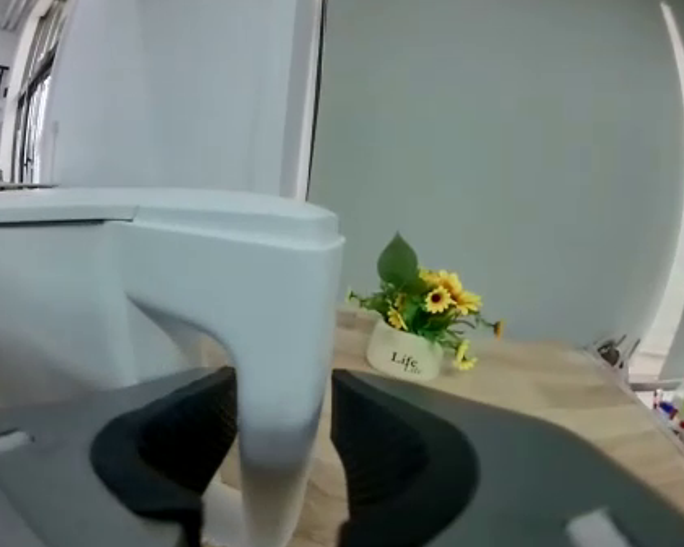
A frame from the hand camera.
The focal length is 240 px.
What's the 3D distance the handle near x=280, y=372 to pixel x=387, y=59? Give it in centimeters. Format: JSON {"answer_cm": 99.0}
Find which of pixel x=384, y=60 and the handle near x=280, y=372 lies farther from the camera. Format: JSON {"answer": "pixel x=384, y=60"}
Find the distance between pixel x=387, y=59 and the camera. Give it in centimeters. Format: JSON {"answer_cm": 68.0}
Depth of pixel x=192, y=135 from the viewer? Give it in centimeters. Format: JSON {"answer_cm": 68.4}
